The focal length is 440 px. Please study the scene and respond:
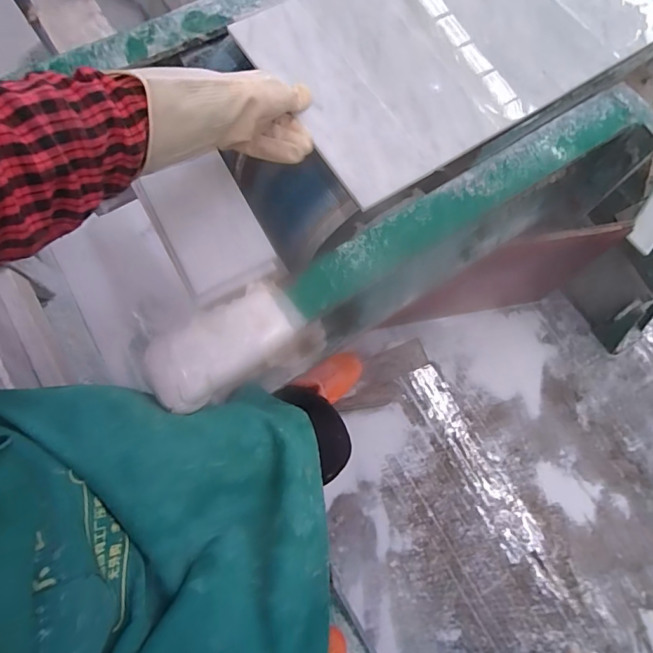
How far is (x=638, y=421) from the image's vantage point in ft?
3.811

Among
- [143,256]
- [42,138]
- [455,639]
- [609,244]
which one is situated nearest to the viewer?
[42,138]

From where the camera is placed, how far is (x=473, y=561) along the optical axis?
1.073 m

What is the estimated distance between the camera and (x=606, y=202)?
935 mm

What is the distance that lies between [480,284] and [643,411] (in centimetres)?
58.2

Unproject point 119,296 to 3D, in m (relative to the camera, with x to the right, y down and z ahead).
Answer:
(-0.572, -0.087, 1.236)

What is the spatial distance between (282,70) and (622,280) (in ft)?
3.136

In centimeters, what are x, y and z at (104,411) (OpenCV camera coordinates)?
(-21.6, 8.2, 44.1)

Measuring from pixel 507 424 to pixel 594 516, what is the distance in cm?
29.3

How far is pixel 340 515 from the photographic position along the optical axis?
3.610ft

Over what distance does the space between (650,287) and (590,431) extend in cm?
40.4

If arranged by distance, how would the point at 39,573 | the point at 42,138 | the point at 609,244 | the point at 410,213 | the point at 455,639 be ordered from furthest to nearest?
1. the point at 455,639
2. the point at 609,244
3. the point at 410,213
4. the point at 39,573
5. the point at 42,138

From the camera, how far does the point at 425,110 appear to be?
20.42 inches

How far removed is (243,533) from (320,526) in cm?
8.0

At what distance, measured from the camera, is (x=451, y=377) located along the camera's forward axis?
1.195m

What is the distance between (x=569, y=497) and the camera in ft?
3.653

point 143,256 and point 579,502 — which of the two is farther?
point 143,256

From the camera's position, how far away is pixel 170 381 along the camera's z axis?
1.463ft

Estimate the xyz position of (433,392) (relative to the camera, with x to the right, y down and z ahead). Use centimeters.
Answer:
(28.7, 17.4, 118.0)

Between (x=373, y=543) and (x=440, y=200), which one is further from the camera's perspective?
(x=373, y=543)

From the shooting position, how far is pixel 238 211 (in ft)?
1.735

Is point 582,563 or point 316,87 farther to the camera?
point 582,563

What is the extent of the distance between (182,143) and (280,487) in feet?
1.168
